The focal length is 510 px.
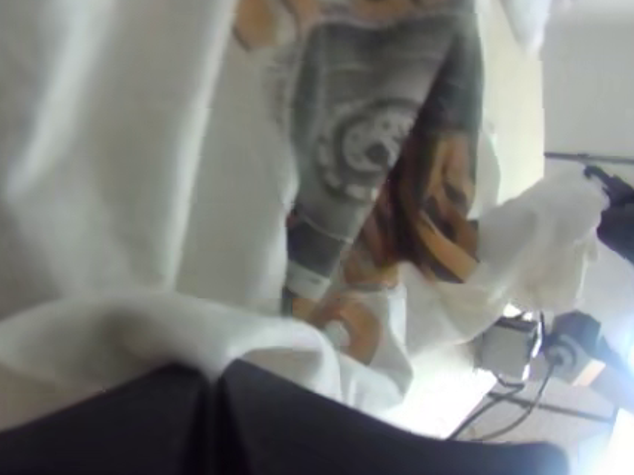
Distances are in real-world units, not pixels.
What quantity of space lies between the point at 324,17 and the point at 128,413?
214 millimetres

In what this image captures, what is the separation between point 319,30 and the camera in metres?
0.23

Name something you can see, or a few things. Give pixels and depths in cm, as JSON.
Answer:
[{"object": "t-shirt", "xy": [36, 92], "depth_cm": 12.9}]

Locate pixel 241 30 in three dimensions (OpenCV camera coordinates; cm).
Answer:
(-2.8, -8.5, 19.7)

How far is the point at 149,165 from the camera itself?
0.16 metres

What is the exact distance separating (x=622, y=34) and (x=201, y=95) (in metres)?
2.07

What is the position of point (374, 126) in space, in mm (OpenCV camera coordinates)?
(30, -54, 248)

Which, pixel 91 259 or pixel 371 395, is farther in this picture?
pixel 371 395

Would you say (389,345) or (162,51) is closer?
(162,51)

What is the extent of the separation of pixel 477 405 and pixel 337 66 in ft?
1.78

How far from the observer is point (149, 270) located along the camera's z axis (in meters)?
0.17

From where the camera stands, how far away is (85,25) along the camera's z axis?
0.443 feet

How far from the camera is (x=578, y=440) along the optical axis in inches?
62.12

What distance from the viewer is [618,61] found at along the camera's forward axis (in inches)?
65.92

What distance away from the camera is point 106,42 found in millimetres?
144

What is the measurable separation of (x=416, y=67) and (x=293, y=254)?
12.2 centimetres

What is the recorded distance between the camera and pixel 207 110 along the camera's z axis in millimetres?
173

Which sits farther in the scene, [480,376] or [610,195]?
[480,376]
